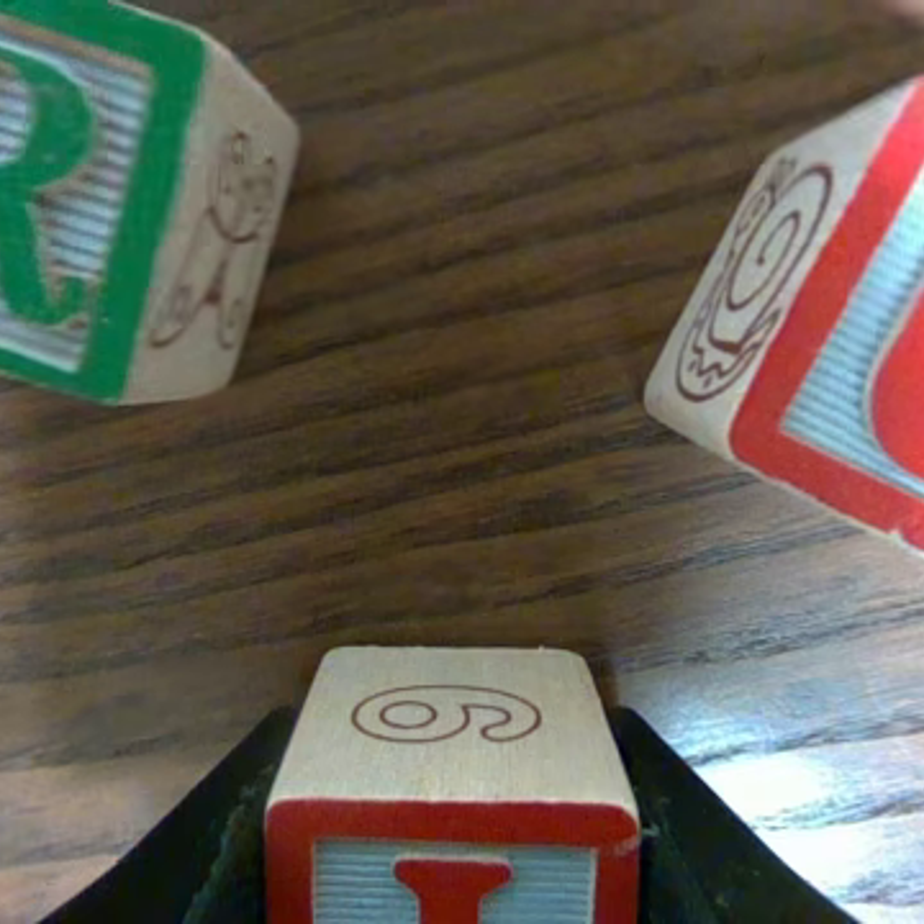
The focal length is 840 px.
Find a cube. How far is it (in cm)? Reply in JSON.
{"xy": [450, 812], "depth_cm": 6.7}
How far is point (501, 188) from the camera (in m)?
0.09
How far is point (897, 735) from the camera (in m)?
0.10
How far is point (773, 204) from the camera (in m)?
0.07
